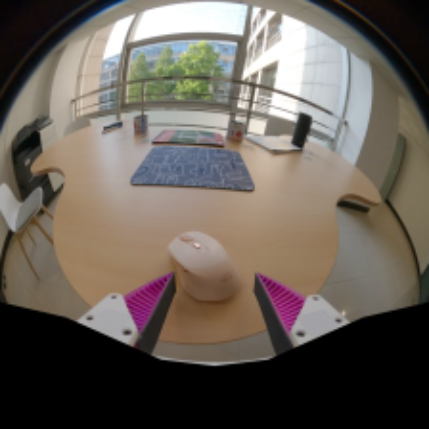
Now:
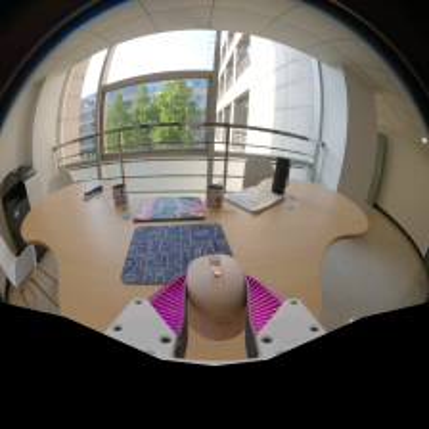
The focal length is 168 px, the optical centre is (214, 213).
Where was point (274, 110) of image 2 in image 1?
[301, 83]
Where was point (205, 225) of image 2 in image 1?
[224, 150]
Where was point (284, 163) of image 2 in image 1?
[306, 119]
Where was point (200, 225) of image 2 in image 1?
[218, 150]
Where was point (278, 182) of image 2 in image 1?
[298, 134]
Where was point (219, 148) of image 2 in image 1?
[242, 105]
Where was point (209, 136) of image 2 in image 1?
[234, 93]
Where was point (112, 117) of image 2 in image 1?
[136, 70]
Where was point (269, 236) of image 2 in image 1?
[286, 170]
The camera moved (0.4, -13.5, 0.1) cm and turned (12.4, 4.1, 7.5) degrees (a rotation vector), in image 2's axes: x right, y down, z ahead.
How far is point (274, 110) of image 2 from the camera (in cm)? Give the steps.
In image 1: (301, 83)
Lens distortion: too large to triangulate
Estimated depth ≈ 307.6 cm
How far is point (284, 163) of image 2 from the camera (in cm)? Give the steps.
In image 1: (306, 119)
Lens distortion: too large to triangulate
Estimated depth ≈ 84.0 cm
